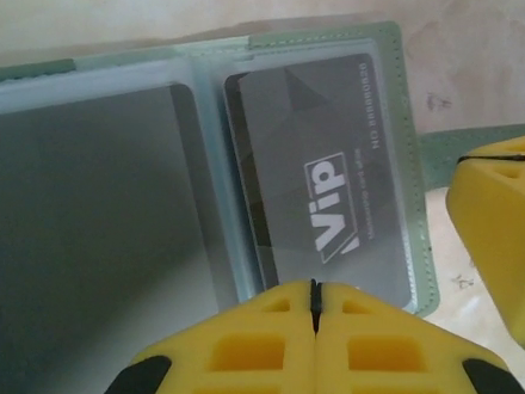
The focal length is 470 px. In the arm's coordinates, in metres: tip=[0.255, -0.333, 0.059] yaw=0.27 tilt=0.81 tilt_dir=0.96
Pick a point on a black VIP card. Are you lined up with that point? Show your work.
Black VIP card: pixel (309, 131)
Going straight down, the gripper lands at: (230, 271)
Offset right in the image ≈ 0.023 m
Offset up in the image ≈ 0.036 m
Image right, in the arm's axes = (cos(yaw), sin(yaw)) = (cos(0.27), sin(0.27)) = (0.964, 0.267)
Image up, in the arm's axes = (-sin(yaw), cos(yaw)) = (-0.267, 0.964)
Move = offset right × image right + offset up × image up = 0.023 × (0.964, 0.267) + 0.036 × (-0.267, 0.964) = (0.013, 0.041) m
New position = tip + move = (0.255, -0.333) + (0.013, 0.041) = (0.268, -0.292) m
Distance to move = √(0.013² + 0.041²) = 0.043 m
Lined up (within 0.02 m)? 0.043 ≥ 0.02, so no
